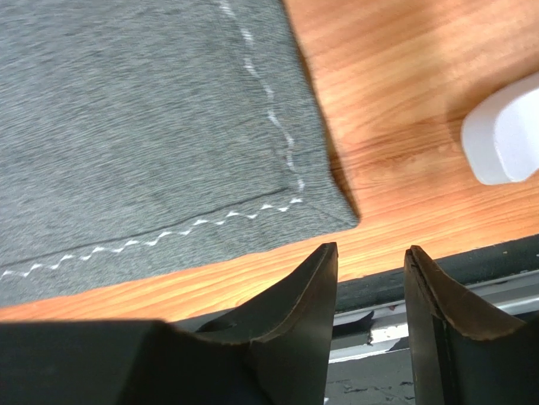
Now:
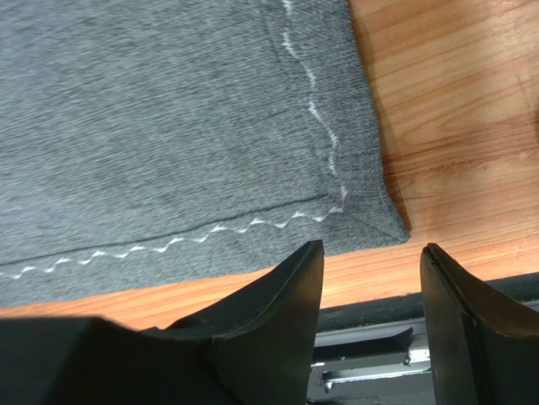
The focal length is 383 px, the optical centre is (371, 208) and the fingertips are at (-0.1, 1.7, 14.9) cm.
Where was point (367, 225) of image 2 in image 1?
[322, 212]
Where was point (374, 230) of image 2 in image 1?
[328, 217]
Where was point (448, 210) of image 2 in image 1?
[388, 197]
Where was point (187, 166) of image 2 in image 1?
[174, 168]
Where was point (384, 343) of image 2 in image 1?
[350, 326]
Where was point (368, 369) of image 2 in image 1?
[338, 351]
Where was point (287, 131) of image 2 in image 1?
[253, 136]
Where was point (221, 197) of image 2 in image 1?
[202, 194]
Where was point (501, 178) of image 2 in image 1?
[427, 169]
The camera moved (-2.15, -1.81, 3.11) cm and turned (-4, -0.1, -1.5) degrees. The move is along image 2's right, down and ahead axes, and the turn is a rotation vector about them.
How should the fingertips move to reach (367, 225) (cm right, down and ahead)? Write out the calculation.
Match in image 1: (322, 212)
Lens distortion: small
Corrected for the turn = (322, 212) rotated by (4, 0.1, 1.5) degrees = (323, 184)
Disparity in x = 323 - 367 = -44 px
Pixels from centre = 323 - 371 = -48 px
Depth = (focal length · move right - pixels from centre · move ahead) / disparity = (383 · (-2.15) - (-48) · 3.11) / (-44) = (-823.45 - (-149.28)) / (-44) = -674.17 / (-44) = 15.3 cm
Right of the camera = (x - centre x) · depth / focal length = (367 - 371) · 15.3 / 383 = -0.2 cm
Down from the camera = (y - centre y) · depth / focal length = (225 - 208) · 15.3 / 383 = 0.7 cm
From the fingertips = (right, down, depth) - fingertips = (-0.2, 0.7, 15.3) - (-0.1, 1.7, 14.9) = (-0.1, -1.0, 0.4) cm
Between the fingers? maybe
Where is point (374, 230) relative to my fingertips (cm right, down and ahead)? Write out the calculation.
Match in image 1: (328, 217)
Lens distortion: small
Corrected for the turn = (328, 217) rotated by (4, 0.1, 1.5) degrees = (329, 189)
Disparity in x = 329 - 374 = -45 px
Pixels from centre = 329 - 371 = -42 px
Depth = (focal length · move right - pixels from centre · move ahead) / disparity = (383 · (-2.15) - (-42) · 3.11) / (-45) = (-823.45 - (-130.62)) / (-45) = -692.83 / (-45) = 15.4 cm
Right of the camera = (x - centre x) · depth / focal length = (374 - 371) · 15.4 / 383 = 0.1 cm
Down from the camera = (y - centre y) · depth / focal length = (230 - 208) · 15.4 / 383 = 0.9 cm
From the fingertips = (right, down, depth) - fingertips = (0.1, 0.9, 15.4) - (-0.1, 1.7, 14.9) = (0.2, -0.8, 0.5) cm
Between the fingers? maybe
